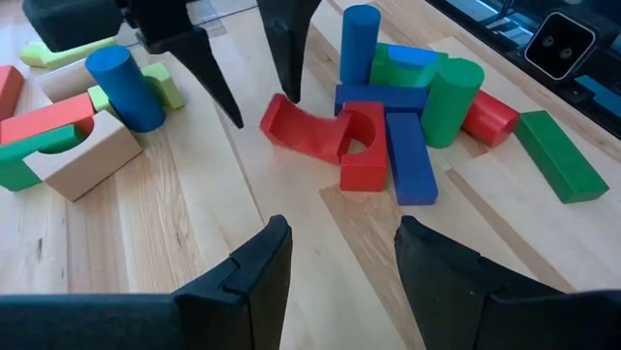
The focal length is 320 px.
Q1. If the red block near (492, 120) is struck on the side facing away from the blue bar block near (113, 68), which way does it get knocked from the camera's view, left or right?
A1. Left.

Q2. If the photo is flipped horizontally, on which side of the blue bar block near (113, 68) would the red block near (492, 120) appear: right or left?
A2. Left.

